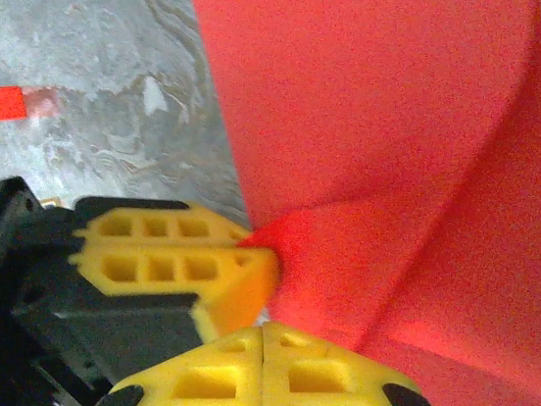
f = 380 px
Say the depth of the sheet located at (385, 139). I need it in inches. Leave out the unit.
3.9

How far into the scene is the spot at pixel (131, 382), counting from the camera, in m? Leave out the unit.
0.065

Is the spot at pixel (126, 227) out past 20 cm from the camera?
No

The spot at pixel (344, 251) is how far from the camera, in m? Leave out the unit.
0.117

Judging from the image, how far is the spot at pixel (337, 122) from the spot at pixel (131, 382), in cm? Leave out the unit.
8.1

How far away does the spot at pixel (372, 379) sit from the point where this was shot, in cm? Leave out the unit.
6.6

